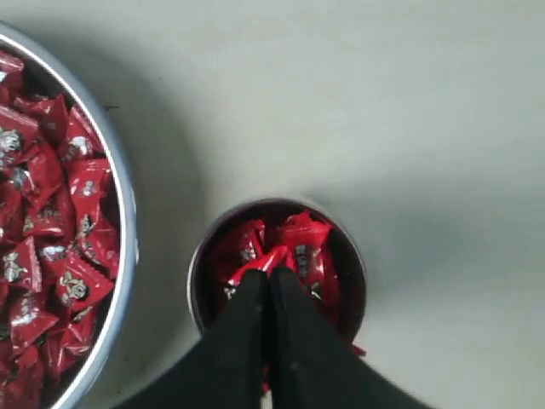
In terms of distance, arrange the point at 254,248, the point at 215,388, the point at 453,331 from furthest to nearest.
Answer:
1. the point at 453,331
2. the point at 254,248
3. the point at 215,388

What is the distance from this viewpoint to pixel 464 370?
0.22m

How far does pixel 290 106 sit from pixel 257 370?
18.2 centimetres

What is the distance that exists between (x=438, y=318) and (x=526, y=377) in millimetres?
55

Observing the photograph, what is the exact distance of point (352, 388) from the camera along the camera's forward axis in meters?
0.06

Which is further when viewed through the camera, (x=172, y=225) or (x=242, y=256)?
(x=172, y=225)

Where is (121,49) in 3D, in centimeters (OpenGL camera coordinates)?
(-8.6, 7.8, -24.2)

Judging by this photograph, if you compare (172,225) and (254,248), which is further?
(172,225)

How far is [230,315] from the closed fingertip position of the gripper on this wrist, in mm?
33

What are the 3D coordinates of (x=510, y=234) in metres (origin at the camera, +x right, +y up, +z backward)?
(0.128, -0.026, -0.227)

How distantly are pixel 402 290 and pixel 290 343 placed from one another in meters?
0.17

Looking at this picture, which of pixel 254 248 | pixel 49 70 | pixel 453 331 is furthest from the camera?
pixel 453 331

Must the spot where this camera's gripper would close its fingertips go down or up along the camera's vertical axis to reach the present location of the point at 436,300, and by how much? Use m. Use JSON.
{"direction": "down", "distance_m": 0.029}

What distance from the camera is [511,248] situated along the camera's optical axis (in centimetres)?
22.6

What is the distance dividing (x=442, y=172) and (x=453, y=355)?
0.320 ft

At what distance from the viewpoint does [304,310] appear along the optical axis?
9.2cm

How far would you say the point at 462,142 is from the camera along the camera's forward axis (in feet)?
0.76

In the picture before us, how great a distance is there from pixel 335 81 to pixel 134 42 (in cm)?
11.7

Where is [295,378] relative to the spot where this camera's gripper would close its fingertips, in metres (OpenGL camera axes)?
(0.004, 0.002, 0.054)

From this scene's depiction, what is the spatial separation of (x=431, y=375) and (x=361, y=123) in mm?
139

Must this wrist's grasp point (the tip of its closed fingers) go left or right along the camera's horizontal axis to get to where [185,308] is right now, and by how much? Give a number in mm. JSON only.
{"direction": "left", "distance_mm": 47}

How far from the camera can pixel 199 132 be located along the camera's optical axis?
0.24 metres

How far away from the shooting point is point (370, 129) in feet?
0.77

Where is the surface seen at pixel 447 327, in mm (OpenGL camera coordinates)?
(94, -75, -226)

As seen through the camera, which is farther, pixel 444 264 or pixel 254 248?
pixel 444 264

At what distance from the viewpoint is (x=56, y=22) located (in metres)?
0.24

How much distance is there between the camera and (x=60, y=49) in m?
0.24
